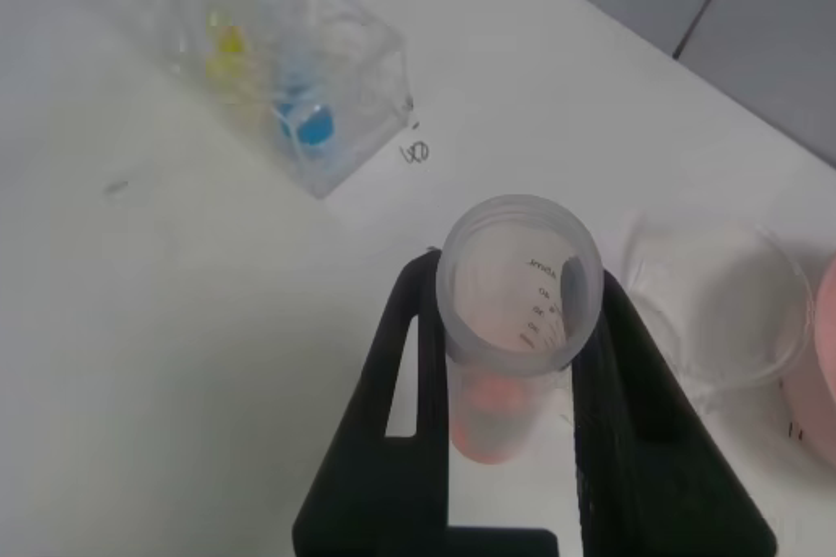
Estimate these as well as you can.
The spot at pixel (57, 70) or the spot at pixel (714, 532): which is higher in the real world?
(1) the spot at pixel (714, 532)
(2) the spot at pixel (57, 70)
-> (1)
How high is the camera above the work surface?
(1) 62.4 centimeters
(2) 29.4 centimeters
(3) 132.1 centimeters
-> (2)
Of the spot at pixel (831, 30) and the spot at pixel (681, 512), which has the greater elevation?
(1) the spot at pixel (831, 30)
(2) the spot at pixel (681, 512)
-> (2)
